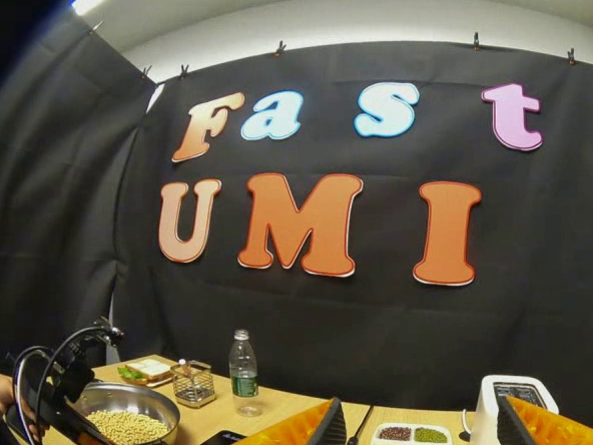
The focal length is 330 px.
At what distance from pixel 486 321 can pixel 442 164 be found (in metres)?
0.451

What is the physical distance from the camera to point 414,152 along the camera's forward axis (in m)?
0.755

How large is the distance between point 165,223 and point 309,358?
0.680 meters

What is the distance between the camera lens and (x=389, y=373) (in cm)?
68.7

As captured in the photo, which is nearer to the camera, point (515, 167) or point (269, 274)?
point (515, 167)

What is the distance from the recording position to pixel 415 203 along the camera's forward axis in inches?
28.86

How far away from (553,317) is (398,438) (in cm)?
48.6

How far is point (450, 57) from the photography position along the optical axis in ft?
2.703

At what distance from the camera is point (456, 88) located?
0.773 m

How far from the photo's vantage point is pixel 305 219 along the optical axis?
828 mm

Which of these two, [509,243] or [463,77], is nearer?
[509,243]

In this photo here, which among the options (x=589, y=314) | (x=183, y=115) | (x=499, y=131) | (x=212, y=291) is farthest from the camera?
(x=183, y=115)

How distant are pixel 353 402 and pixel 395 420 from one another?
6.79 inches

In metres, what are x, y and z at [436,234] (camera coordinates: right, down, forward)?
(0.323, 0.028, 0.696)

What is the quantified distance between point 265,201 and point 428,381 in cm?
67.8

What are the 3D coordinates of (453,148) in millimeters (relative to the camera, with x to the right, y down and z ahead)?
(376, -222, 722)

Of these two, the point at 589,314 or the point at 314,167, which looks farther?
the point at 314,167

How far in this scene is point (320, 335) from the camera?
771 mm

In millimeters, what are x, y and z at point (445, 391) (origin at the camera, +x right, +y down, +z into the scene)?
(333, 470, 619)

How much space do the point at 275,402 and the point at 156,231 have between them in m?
0.741

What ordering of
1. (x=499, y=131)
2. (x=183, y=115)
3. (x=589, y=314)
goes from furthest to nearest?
(x=183, y=115) → (x=499, y=131) → (x=589, y=314)

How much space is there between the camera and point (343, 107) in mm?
885

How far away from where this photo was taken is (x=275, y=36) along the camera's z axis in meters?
1.405
